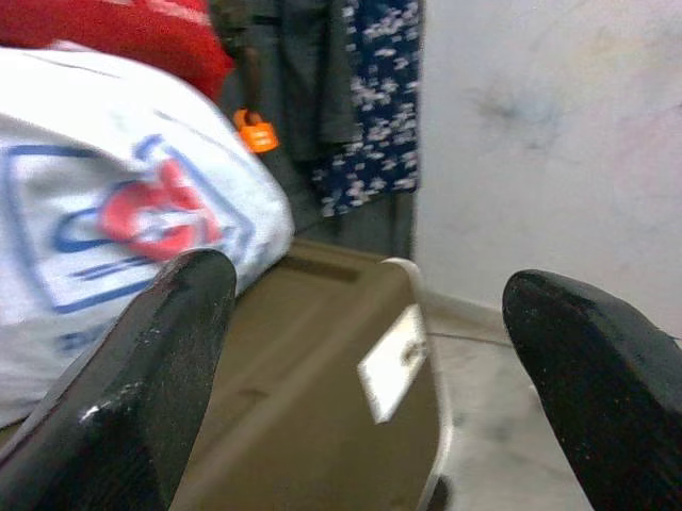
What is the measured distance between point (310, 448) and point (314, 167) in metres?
0.786

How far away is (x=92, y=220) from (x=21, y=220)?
0.116 feet

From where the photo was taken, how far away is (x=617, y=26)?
41.43 inches

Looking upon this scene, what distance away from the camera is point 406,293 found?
385mm

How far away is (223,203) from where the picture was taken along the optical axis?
0.343 m

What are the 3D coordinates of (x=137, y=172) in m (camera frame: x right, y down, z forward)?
(-0.131, -0.054, 0.273)

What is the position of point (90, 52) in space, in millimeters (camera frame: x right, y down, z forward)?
(-205, -166, 345)

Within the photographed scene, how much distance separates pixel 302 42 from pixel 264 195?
58.5 cm

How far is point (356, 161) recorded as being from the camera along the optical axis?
3.351 feet

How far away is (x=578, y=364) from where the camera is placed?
7.4cm

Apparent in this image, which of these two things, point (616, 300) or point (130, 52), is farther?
point (130, 52)

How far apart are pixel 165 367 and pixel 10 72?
0.973 ft

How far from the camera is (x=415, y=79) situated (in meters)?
1.113

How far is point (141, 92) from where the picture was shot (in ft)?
1.113

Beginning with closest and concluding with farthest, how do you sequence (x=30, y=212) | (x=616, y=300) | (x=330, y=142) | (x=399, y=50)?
1. (x=616, y=300)
2. (x=30, y=212)
3. (x=330, y=142)
4. (x=399, y=50)

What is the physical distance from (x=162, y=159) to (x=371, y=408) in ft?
0.752

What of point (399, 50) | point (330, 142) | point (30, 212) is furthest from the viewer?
point (399, 50)

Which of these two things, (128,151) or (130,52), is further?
(130,52)

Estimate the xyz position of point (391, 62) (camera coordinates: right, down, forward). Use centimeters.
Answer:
(11.9, -49.0, 107.4)

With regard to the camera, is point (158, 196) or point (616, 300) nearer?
point (616, 300)

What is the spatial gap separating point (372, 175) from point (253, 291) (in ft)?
2.665

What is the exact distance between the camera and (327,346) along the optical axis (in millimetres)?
295

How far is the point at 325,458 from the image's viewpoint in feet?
0.894
